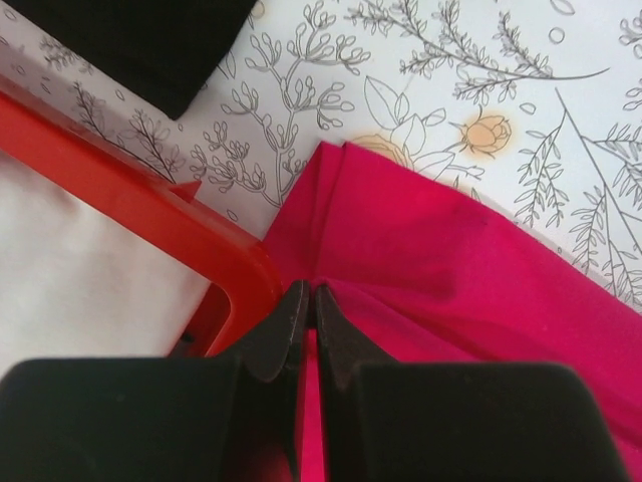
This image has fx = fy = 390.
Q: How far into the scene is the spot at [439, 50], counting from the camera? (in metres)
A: 0.170 metres
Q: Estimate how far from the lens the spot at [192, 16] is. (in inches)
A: 6.7 inches
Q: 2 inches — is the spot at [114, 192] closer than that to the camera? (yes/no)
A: no
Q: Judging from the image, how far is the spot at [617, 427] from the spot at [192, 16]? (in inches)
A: 10.9 inches
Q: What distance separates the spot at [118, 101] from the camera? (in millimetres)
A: 186 millimetres
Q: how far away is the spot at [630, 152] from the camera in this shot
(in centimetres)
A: 17.3 centimetres
